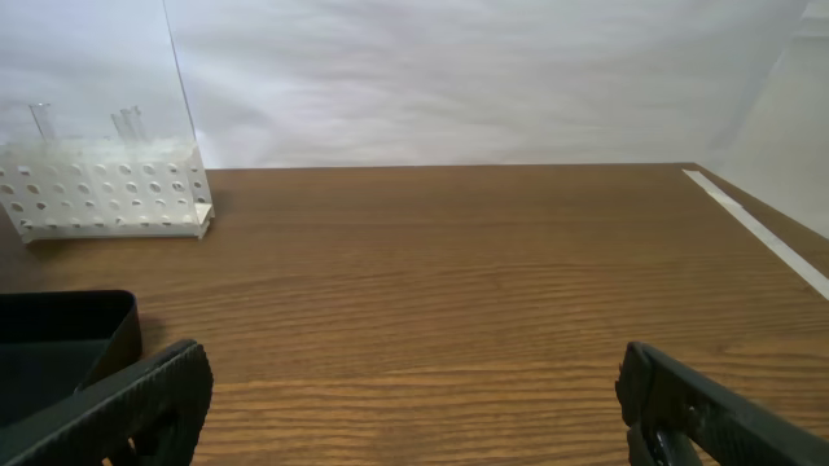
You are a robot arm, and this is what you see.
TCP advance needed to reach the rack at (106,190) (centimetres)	31.2
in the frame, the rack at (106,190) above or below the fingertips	above
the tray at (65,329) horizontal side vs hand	left
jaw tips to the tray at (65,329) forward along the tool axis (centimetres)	17.4
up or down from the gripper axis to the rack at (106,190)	down
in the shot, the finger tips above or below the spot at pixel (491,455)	above
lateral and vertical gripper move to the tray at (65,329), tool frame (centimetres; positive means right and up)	[-27.2, -14.3]
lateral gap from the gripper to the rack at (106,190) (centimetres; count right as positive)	-31.0
